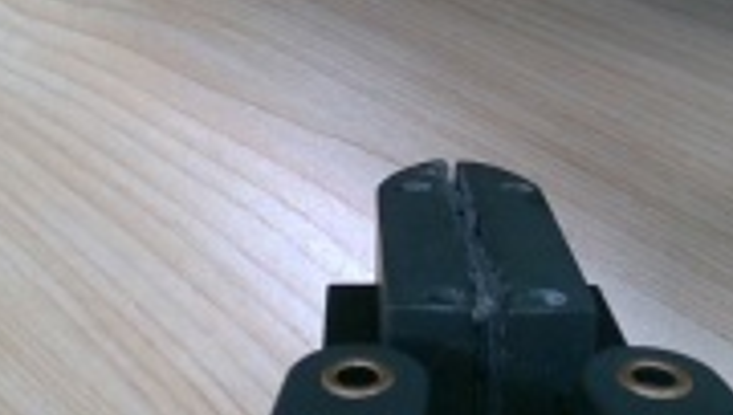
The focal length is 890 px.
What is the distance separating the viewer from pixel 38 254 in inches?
8.95

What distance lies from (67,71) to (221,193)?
73 mm

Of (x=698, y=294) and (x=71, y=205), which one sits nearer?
(x=698, y=294)

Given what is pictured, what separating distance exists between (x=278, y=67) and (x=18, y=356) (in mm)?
98

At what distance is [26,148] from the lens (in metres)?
0.247

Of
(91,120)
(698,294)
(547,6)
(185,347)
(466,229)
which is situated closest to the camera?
(466,229)

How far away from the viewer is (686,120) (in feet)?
0.651

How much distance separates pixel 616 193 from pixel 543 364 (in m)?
0.122

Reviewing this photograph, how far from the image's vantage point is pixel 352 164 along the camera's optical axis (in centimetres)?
21.6

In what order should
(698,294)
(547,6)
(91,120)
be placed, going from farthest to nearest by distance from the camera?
(91,120), (547,6), (698,294)

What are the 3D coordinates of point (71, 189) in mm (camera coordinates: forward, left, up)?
(235, 78, 5)

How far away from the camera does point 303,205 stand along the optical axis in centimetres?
21.4

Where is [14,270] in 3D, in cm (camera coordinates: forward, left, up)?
(22.7, 9.0, -1.6)

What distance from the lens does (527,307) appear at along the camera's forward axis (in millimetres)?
79

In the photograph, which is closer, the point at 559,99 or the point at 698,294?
the point at 698,294

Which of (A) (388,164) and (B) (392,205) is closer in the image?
(B) (392,205)

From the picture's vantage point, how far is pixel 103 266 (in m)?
0.220

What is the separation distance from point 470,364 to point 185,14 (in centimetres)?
20.0

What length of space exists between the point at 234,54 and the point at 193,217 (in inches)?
2.01

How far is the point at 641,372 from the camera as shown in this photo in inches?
3.00

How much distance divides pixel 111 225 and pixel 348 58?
7.5 cm

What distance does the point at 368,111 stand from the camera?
223mm

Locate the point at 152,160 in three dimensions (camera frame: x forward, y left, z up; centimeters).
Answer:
(23.3, 5.6, 1.2)
